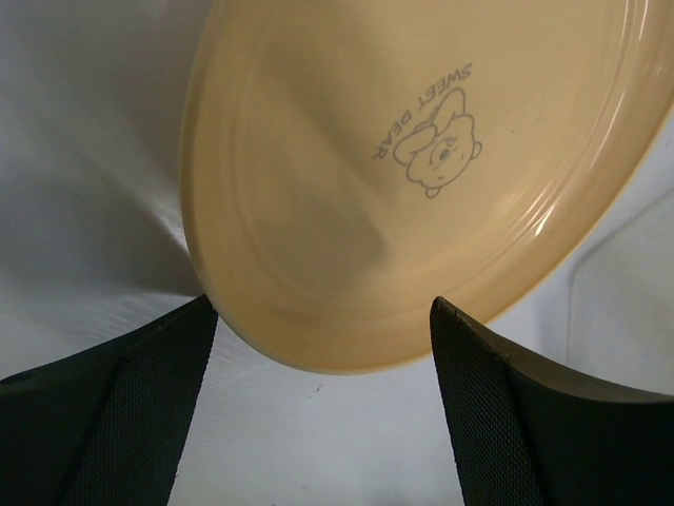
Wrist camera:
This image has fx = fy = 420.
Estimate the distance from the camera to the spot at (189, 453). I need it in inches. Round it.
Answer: Somewhere near 8 inches.
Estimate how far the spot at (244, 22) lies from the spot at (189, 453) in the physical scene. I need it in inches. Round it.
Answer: Around 8 inches, point to point.
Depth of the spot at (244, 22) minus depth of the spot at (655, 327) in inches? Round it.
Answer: Looks like -6 inches.
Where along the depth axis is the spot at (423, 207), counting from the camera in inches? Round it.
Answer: The camera is 7 inches from the spot at (423, 207).
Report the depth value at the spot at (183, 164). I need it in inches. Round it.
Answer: It's about 4 inches away.
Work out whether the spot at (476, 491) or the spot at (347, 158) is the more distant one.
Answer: The spot at (347, 158) is further.
